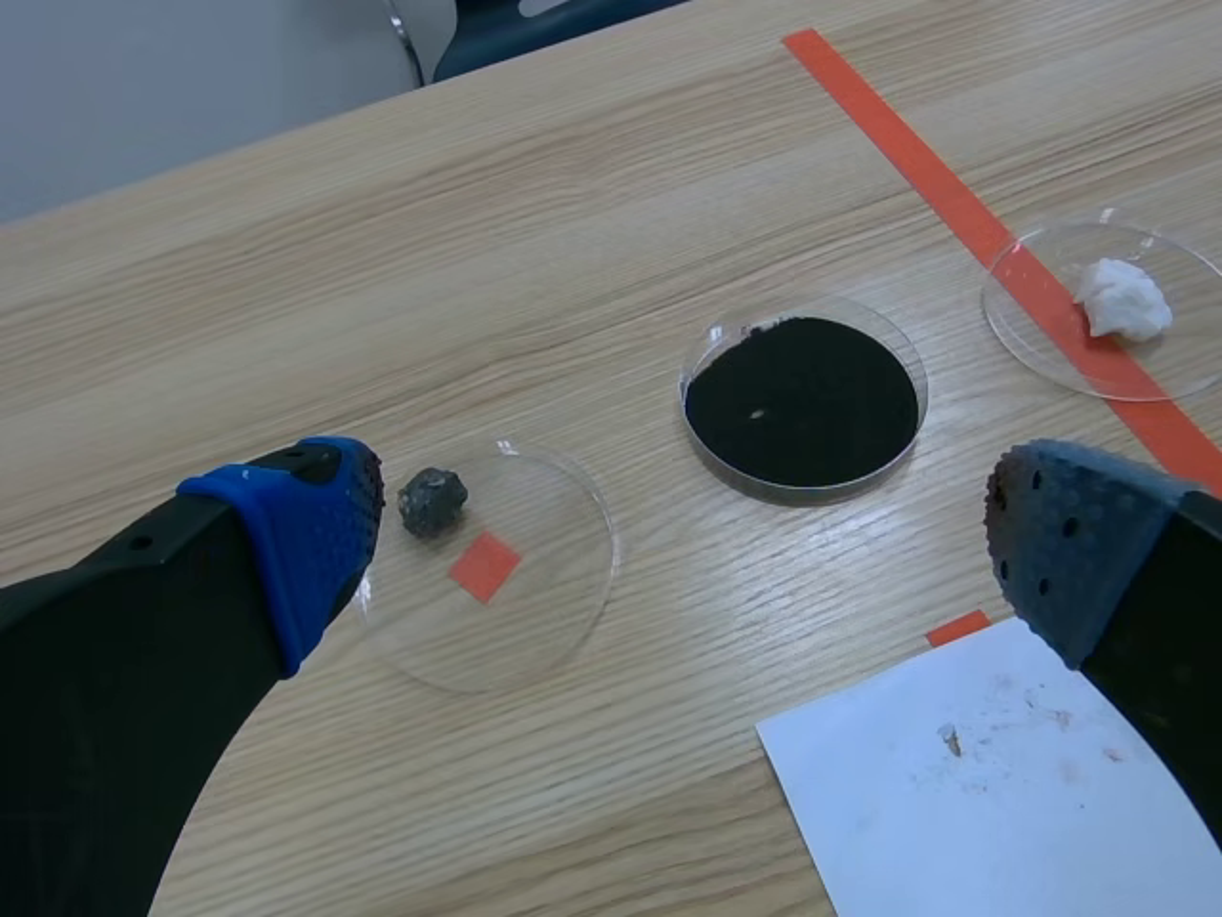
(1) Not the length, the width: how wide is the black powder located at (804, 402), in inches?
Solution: 3
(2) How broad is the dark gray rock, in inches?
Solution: 1
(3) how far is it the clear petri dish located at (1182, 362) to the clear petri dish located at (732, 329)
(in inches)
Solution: 6
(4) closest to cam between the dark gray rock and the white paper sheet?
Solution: white paper sheet
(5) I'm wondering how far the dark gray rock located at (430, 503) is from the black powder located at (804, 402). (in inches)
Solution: 5
